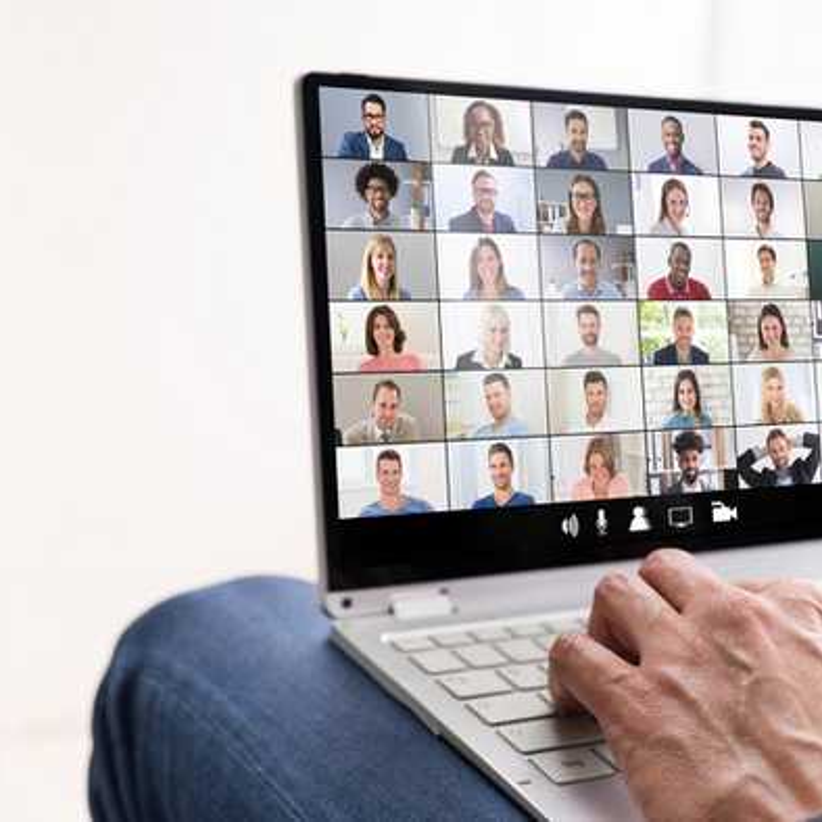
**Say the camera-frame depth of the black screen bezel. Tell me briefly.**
About 68.3 cm.

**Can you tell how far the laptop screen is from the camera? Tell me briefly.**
68.6 cm from the camera.

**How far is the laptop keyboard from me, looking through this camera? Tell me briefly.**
60.7 cm or so.

